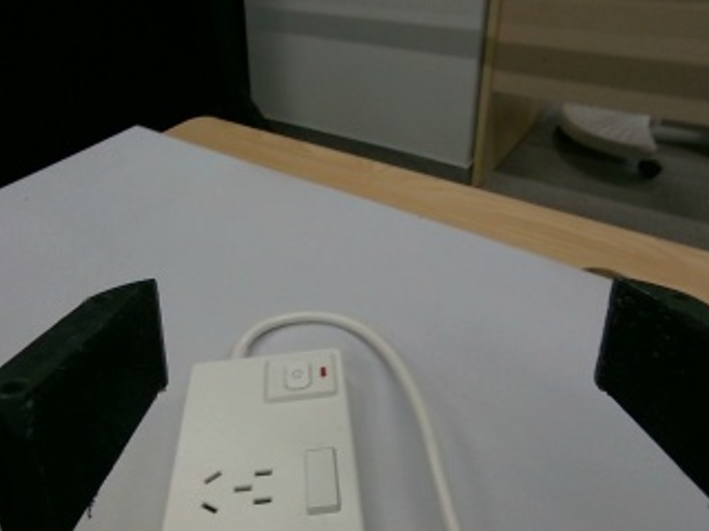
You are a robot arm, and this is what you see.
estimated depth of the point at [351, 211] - 42.2 centimetres
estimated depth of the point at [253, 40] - 173.9 centimetres
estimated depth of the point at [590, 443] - 24.7 centimetres
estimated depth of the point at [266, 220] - 41.9 centimetres
